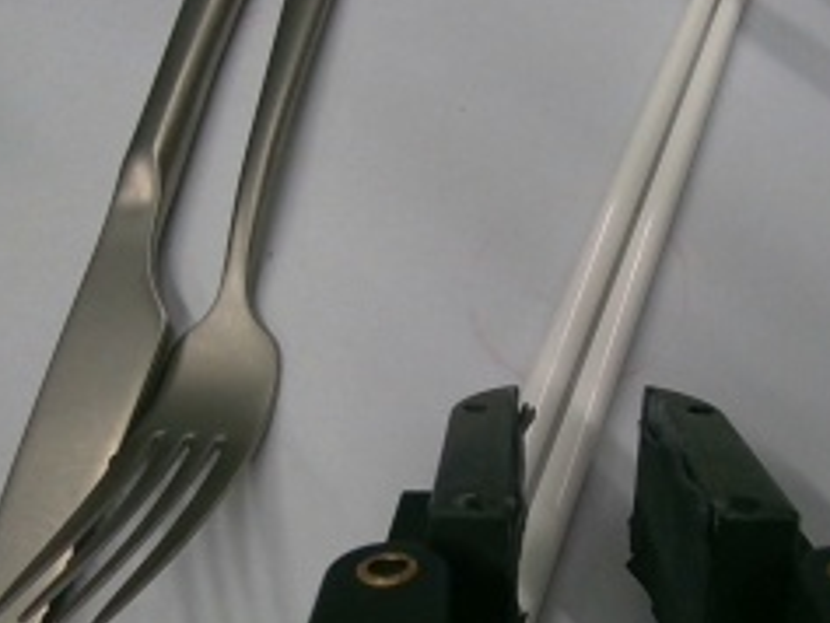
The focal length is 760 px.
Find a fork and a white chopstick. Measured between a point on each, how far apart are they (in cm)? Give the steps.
Fork: at (190, 439), depth ≈ 13.1 cm
White chopstick: at (593, 327), depth ≈ 13.0 cm
Gap in the image plane ≈ 7.2 cm
Depth gap = 13.1 − 13.0 = 0.1 cm
Straight-line distance = √(gap in the image plane² + depth gap²) = √(7.2² + 0.1²) = 7.2 cm
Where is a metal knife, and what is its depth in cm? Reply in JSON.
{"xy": [113, 337], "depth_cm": 14.0}
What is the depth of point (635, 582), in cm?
11.5
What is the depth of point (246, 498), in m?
0.128
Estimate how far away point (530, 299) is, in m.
0.133
